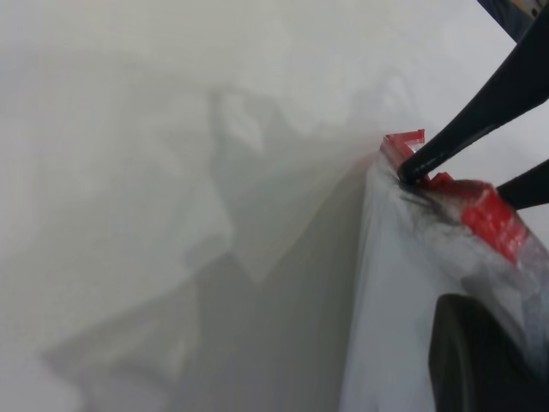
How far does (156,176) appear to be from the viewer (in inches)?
8.90

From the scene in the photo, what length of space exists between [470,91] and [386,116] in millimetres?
138

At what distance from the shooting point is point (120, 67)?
0.775ft

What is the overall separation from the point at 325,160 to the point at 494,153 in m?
0.203

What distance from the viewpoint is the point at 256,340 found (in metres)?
0.226

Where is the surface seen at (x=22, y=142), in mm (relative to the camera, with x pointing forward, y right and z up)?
(197, -96, 26)

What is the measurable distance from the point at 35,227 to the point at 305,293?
0.121 metres

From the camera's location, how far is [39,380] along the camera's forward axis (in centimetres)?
17.1

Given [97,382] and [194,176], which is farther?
[194,176]

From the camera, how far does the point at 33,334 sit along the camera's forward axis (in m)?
0.175

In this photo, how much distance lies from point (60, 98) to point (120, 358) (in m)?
0.106

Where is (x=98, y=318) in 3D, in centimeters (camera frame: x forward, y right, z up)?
(19.0, -6.5, -3.8)

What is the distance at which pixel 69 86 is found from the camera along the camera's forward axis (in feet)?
0.714

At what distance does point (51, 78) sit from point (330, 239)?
14.9 cm

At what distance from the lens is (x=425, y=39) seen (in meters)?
0.437

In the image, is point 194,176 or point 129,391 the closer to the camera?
point 129,391

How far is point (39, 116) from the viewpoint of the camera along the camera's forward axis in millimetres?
205

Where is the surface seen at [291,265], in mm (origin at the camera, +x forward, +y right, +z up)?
(253, 5, -26)

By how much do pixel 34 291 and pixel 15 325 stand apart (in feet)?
0.042

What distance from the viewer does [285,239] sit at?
0.258m

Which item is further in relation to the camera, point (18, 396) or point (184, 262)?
point (184, 262)
